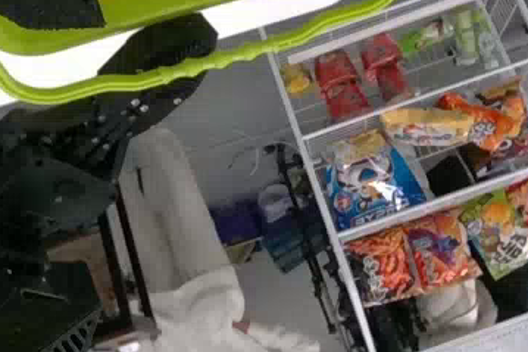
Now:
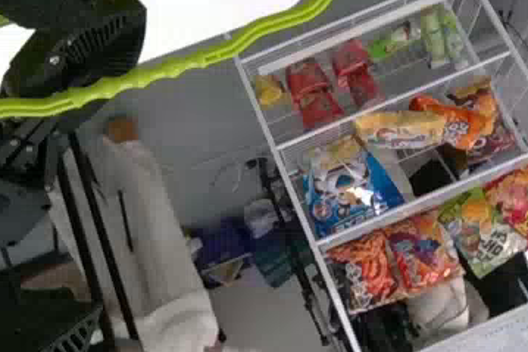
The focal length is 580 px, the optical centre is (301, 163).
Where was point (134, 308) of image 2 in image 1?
[155, 285]
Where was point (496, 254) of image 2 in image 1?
[514, 256]
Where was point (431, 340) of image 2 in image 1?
[439, 336]
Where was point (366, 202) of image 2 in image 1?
[388, 197]
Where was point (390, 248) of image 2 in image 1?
[408, 244]
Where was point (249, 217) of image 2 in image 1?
[263, 201]
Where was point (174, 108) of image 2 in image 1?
[198, 89]
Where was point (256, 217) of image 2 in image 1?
[271, 202]
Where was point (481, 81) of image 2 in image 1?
[511, 83]
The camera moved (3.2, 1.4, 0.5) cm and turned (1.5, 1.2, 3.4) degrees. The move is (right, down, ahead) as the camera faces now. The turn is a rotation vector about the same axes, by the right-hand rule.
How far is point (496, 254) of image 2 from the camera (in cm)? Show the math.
Match in image 1: (514, 256)
Lens distortion: small
With the camera's turn undone = (514, 256) rotated by (-1.5, -1.2, -3.4) degrees = (507, 258)
Disparity in x = 507 - 496 = 11 px
Pixels from centre = 507 - 301 = 206 px
Depth = (focal length * move right - pixels from centre * move ahead) / disparity = (580 * 3.2 - 206 * 0.5) / 11 = (1856 - 103) / 11 = 1753 / 11 = 159.4 cm
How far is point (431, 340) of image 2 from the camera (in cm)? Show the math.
Match in image 1: (439, 336)
Lens distortion: small
With the camera's turn undone = (439, 336) rotated by (-1.5, -1.2, -3.4) degrees = (438, 344)
Disparity in x = 438 - 431 = 7 px, too small to triangulate
Depth ~ 325.1 cm
